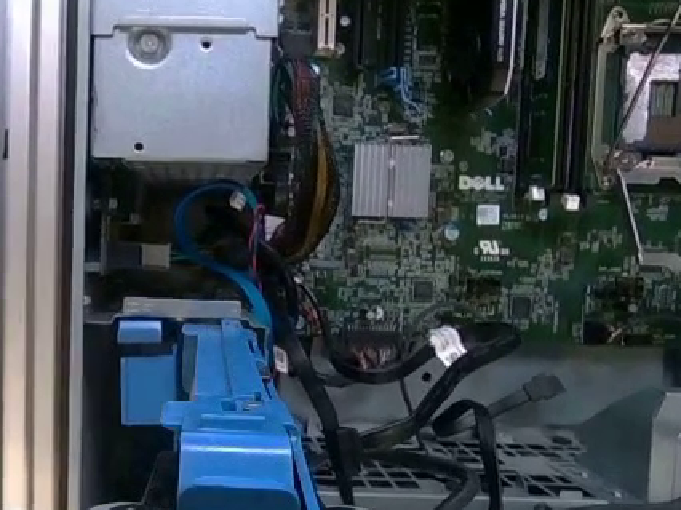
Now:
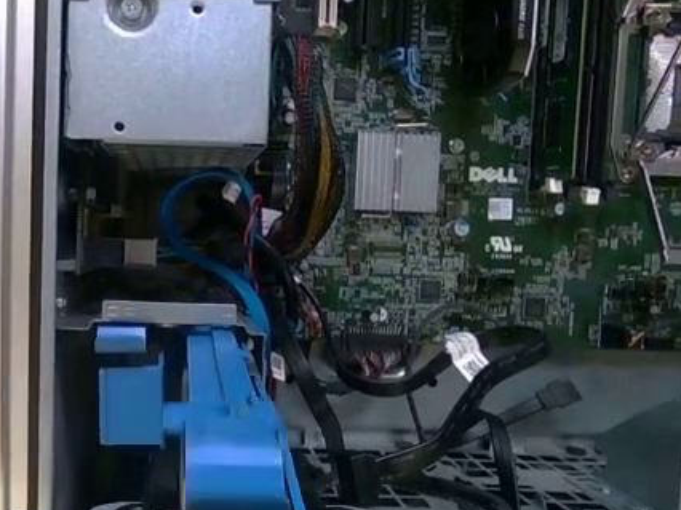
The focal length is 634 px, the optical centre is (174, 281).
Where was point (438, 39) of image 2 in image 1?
[429, 58]
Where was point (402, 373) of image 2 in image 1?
[395, 366]
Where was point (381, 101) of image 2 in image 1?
[376, 115]
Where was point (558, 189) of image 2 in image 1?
[540, 196]
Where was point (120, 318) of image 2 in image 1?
[139, 313]
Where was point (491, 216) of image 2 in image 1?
[479, 221]
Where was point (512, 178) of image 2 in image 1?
[499, 186]
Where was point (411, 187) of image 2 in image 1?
[404, 195]
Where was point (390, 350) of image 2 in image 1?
[386, 346]
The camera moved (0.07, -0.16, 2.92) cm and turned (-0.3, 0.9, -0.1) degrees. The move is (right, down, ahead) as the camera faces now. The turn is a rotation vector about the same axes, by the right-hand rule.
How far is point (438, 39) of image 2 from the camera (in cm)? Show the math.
Same point in image 1: (429, 58)
Lens distortion: small
Corrected for the turn = (429, 58) rotated by (0.3, -0.9, 0.1) degrees = (418, 56)
Parallax in x = 418 - 438 = -20 px
Pixels from centre = 418 - 174 = 244 px
Depth = (focal length × move right - pixels from centre × move ahead) / parallax = (634 × 0.07 - 244 × 2.92) / (-20) = (44.38 - 712.48) / (-20) = -668.1 / (-20) = 33.4 cm
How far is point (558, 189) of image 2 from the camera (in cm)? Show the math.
Same point in image 1: (540, 196)
Lens distortion: small
Corrected for the turn = (540, 196) rotated by (0.3, -0.9, 0.1) degrees = (527, 194)
Parallax in x = 527 - 558 = -31 px
Pixels from centre = 527 - 174 = 353 px
Depth = (focal length × move right - pixels from centre × move ahead) / parallax = (634 × 0.07 - 353 × 2.92) / (-31) = (44.38 - 1030.76) / (-31) = -986.38 / (-31) = 31.8 cm
